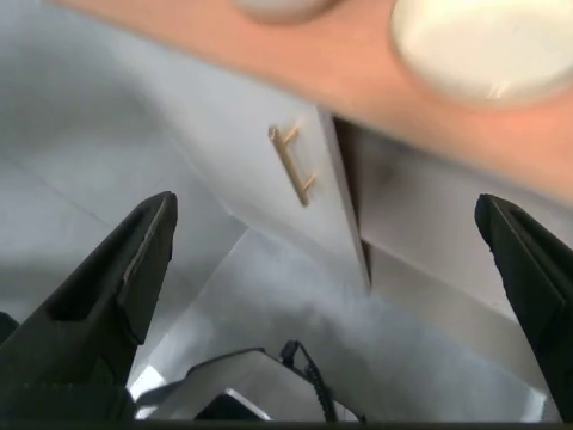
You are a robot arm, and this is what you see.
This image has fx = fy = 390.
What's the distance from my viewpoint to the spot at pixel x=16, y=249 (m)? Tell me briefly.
The spot at pixel x=16, y=249 sits about 0.629 metres away.
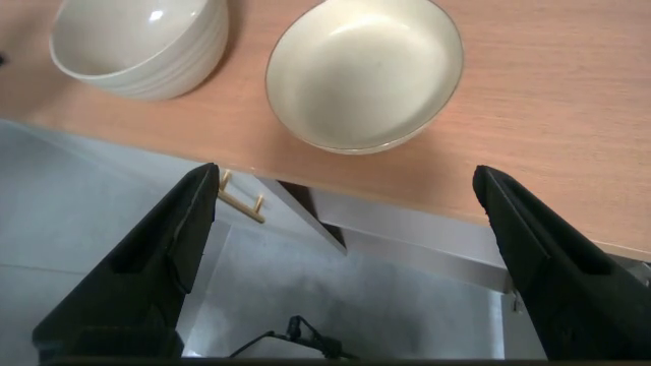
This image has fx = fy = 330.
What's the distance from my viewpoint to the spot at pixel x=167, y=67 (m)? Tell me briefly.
The spot at pixel x=167, y=67 sits about 0.263 metres away.
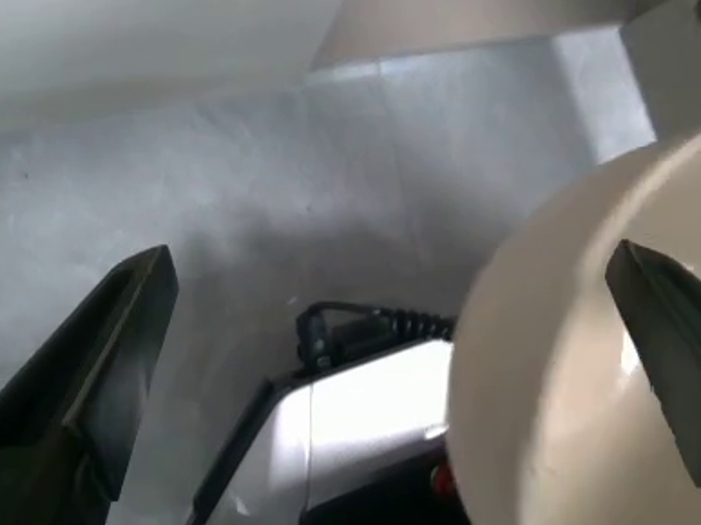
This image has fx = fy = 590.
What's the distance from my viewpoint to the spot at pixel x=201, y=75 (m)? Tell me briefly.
The spot at pixel x=201, y=75 sits about 0.489 metres away.
